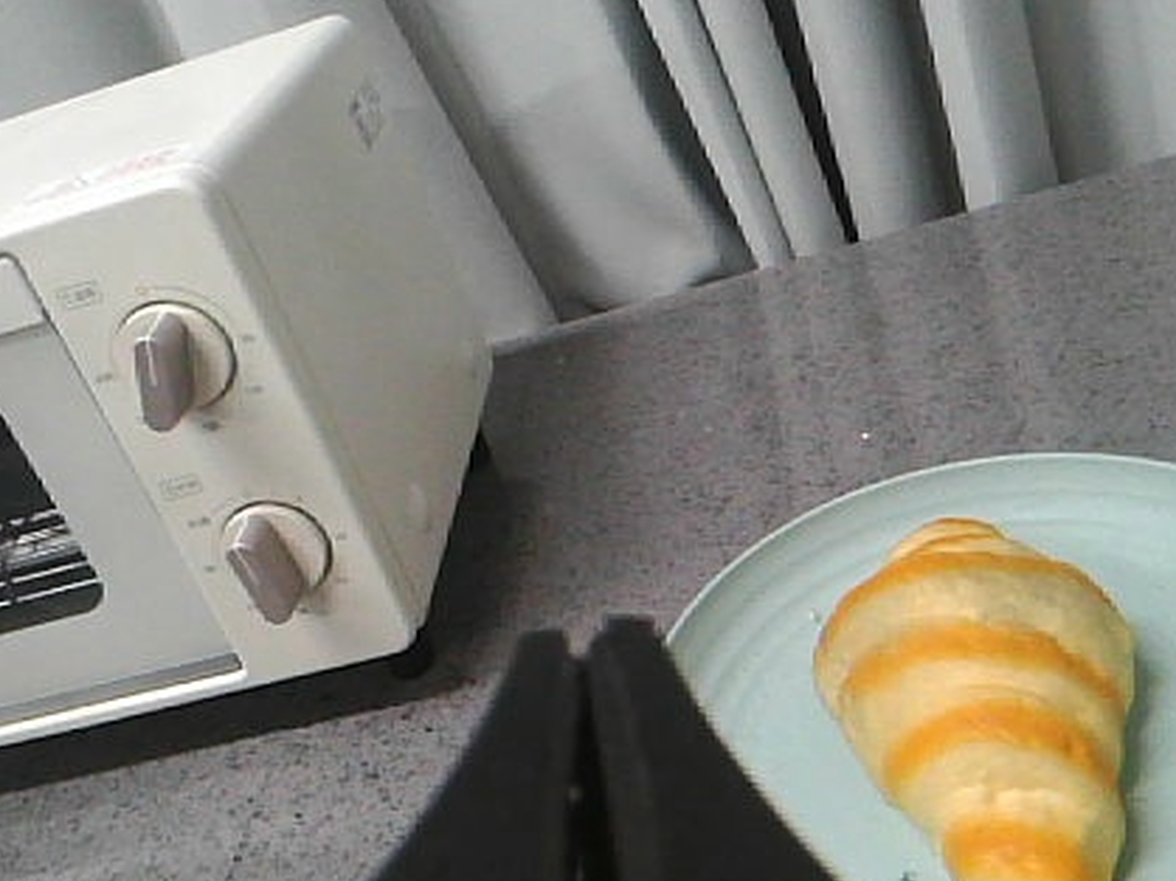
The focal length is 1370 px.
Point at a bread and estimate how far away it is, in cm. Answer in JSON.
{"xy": [974, 665], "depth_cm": 34.7}
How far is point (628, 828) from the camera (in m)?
0.081
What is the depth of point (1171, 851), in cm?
32.9
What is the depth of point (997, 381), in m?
0.548
